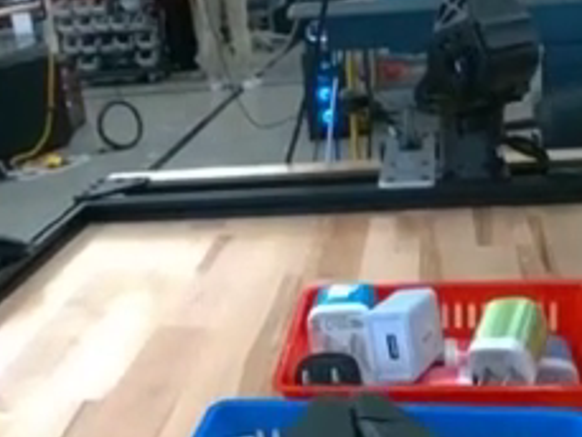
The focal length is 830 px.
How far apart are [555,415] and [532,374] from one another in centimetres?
6.9

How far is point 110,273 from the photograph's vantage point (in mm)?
662

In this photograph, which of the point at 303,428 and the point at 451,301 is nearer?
the point at 303,428

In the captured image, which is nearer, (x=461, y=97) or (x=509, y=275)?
(x=509, y=275)

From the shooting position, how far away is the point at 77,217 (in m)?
0.773

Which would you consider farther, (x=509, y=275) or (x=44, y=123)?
(x=44, y=123)

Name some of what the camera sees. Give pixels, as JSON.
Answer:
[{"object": "red mesh basket", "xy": [456, 367]}]

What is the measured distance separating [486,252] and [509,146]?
0.541ft

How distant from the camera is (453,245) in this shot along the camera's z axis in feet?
2.126

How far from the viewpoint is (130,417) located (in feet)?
1.476

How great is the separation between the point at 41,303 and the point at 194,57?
4.532 meters

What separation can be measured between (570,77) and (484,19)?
14.81 inches

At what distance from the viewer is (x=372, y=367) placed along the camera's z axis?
0.389 meters

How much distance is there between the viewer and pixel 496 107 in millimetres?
709

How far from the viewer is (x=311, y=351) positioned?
0.407 metres

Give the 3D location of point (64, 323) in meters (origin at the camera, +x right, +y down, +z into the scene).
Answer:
(-0.160, 0.075, 0.573)

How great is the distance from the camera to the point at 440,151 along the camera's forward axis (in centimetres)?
74.4

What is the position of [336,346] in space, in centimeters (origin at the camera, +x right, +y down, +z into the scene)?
(2.2, 6.4, 40.4)
